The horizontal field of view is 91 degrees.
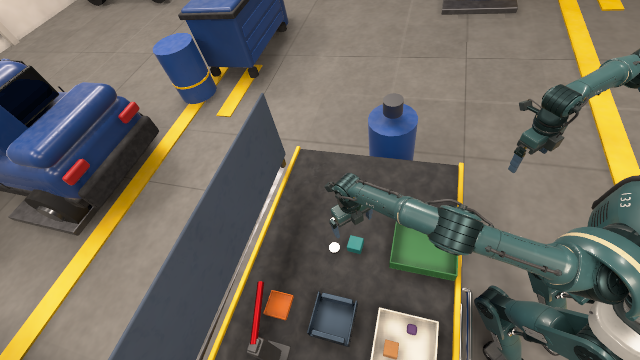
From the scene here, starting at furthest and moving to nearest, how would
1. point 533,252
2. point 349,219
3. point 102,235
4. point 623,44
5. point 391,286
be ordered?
point 623,44 > point 102,235 > point 391,286 > point 349,219 > point 533,252

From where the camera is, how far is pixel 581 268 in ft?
1.941

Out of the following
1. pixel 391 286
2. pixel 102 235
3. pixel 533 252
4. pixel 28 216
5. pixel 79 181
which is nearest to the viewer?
pixel 533 252

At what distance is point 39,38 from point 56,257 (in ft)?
14.395

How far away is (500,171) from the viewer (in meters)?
2.105

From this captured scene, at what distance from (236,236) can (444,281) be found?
692mm

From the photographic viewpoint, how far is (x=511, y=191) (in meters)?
2.004

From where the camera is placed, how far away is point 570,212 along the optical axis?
6.108 feet

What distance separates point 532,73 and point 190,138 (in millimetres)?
2990

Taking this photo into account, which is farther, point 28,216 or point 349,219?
point 28,216

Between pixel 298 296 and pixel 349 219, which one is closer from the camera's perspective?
pixel 349 219

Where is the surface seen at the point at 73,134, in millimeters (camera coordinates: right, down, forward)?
(-1603, -296, 2038)

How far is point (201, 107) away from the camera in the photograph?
10.054 feet

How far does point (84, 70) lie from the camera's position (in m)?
3.912

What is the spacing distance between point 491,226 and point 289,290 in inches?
27.77

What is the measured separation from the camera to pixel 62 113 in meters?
2.067

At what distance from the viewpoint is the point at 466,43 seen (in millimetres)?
3012

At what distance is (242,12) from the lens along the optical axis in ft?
9.066

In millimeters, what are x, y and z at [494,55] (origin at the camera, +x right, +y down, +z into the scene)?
(1581, -1128, 2840)

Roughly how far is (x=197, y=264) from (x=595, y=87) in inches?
42.36

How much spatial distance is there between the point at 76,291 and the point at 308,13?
3.645m

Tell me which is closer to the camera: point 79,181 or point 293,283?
point 293,283

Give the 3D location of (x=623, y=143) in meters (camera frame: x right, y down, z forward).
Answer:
(1.999, -0.240, 2.065)
